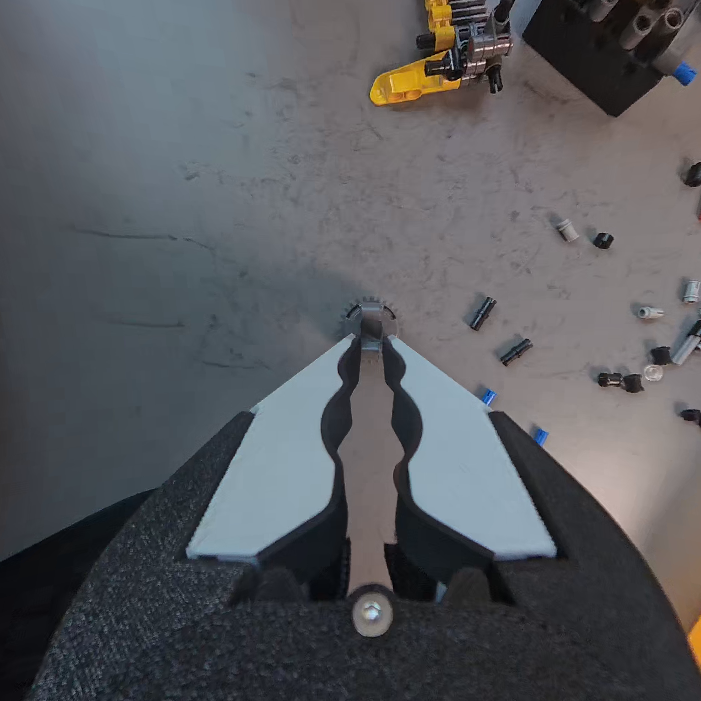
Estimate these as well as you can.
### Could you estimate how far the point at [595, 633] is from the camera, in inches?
about 1.9 inches

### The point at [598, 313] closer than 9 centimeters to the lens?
no

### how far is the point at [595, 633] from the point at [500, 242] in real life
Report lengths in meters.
about 0.157 meters

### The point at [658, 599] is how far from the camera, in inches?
about 2.0 inches

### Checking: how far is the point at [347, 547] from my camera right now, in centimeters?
about 17.3 centimeters

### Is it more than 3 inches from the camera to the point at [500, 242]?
yes

